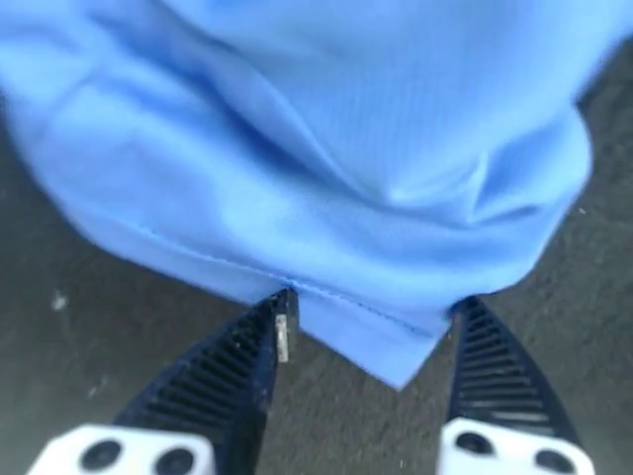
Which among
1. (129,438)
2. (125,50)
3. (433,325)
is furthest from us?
(433,325)

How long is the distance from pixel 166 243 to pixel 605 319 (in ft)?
0.39

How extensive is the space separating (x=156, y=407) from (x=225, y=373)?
15 mm

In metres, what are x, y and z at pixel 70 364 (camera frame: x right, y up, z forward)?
(-0.076, -0.042, 0.142)

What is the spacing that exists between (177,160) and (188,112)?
0.037ft

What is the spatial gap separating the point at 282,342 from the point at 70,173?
0.07m

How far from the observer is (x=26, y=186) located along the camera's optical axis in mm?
116

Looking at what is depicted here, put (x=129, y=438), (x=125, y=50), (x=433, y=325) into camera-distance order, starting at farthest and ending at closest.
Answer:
(x=433, y=325) > (x=125, y=50) > (x=129, y=438)

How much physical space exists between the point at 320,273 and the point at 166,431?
52mm

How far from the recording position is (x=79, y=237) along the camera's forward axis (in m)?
0.12

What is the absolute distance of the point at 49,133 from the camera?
10.3 cm

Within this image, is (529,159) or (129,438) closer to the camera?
(129,438)

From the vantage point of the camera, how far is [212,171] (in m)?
0.10

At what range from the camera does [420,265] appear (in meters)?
0.11

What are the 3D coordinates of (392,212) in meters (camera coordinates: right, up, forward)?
(0.019, 0.004, 0.108)

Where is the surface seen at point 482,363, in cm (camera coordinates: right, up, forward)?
(3.6, -2.8, 9.6)

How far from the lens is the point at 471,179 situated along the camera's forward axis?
10.3 centimetres

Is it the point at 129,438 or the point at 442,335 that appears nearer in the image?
the point at 129,438

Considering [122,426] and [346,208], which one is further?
[346,208]

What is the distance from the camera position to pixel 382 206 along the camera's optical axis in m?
0.11

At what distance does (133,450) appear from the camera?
0.07 meters

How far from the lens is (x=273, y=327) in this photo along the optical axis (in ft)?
0.37

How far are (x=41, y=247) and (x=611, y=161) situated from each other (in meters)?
0.15
